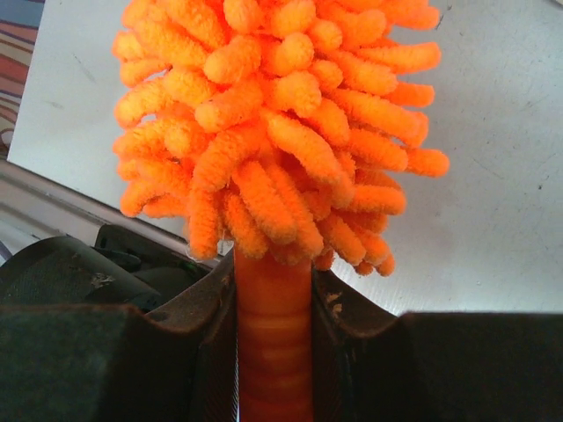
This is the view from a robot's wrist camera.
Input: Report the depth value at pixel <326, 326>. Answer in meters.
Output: 0.076 m.
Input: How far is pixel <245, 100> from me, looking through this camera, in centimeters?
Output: 8.1 cm.
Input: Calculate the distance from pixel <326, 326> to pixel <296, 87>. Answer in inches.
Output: 2.1 in.
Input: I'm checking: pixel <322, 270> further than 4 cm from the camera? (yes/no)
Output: Yes.
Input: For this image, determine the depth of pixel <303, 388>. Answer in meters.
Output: 0.099 m.
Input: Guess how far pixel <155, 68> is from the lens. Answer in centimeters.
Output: 9.1 cm.
